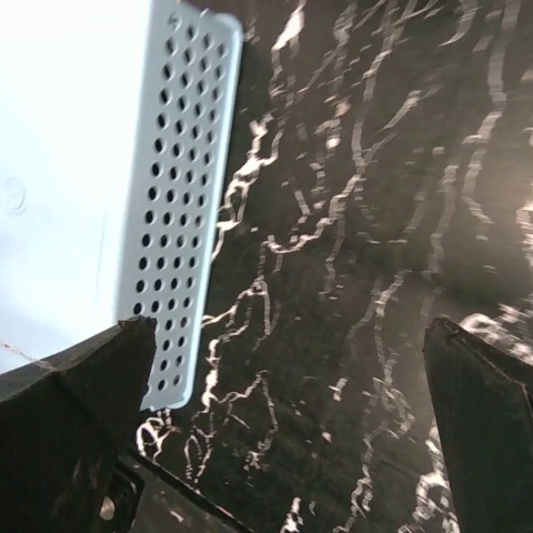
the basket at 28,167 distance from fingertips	10.1 in
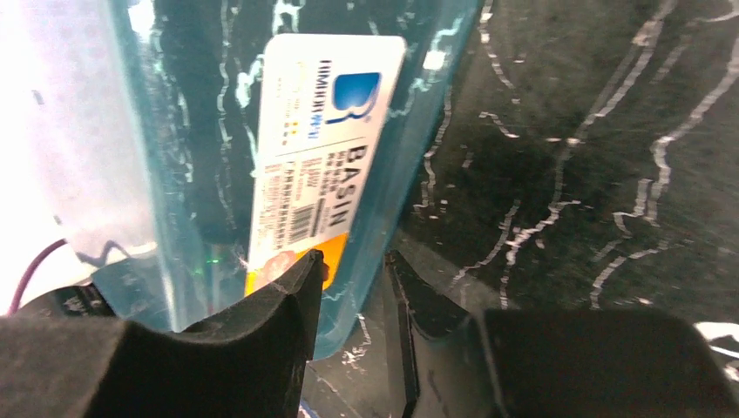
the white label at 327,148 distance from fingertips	1.9 in
